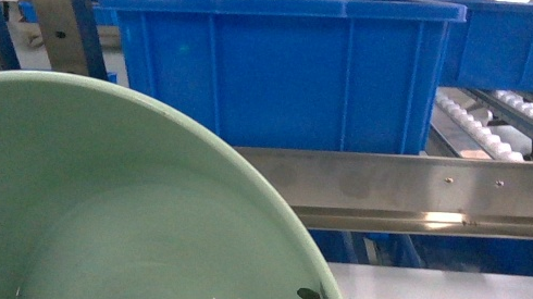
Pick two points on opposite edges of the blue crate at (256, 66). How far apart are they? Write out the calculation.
True size ≈ 32.6 cm
Opposite edges: (125, 60), (437, 76)
Apparent size = √((437 - 125)² + (76 - 60)²) = 312 px
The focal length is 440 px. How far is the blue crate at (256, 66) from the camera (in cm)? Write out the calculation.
Distance from the camera = focal length · true size / apparent size = 440 · 32.6 / 312 = 46.0 cm
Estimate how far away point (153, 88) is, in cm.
46.1
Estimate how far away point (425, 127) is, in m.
0.479
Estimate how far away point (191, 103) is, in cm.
46.8
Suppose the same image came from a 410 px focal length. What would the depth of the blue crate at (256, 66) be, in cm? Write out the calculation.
Distance from the camera = focal length · true size / apparent size = 410 · 32.6 / 312 = 42.8 cm
